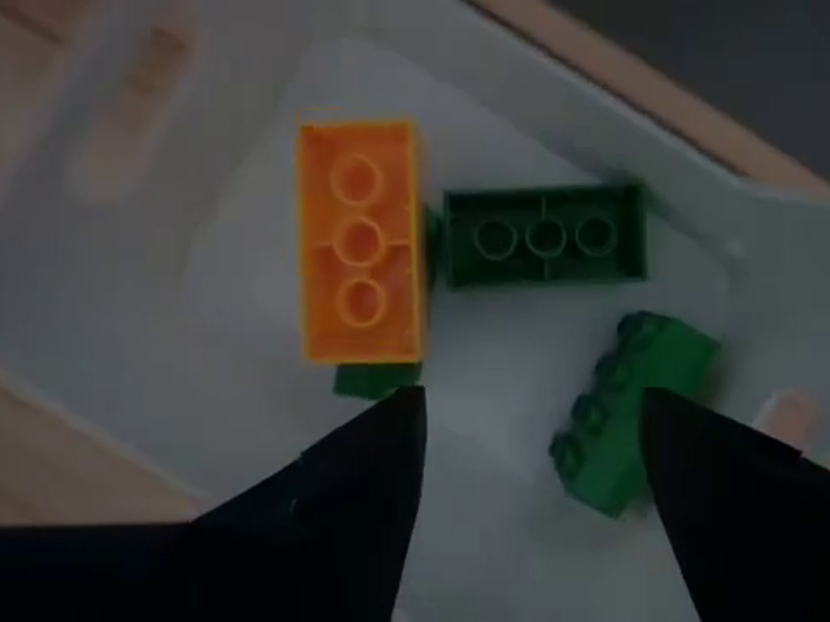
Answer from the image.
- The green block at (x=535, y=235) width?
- Approx. 0.030 m.
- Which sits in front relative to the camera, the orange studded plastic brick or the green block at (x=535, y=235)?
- The orange studded plastic brick.
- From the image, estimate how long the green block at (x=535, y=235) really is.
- Approx. 0.062 m.
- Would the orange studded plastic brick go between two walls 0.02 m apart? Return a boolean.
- False
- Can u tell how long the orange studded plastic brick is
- Approx. 0.063 m.
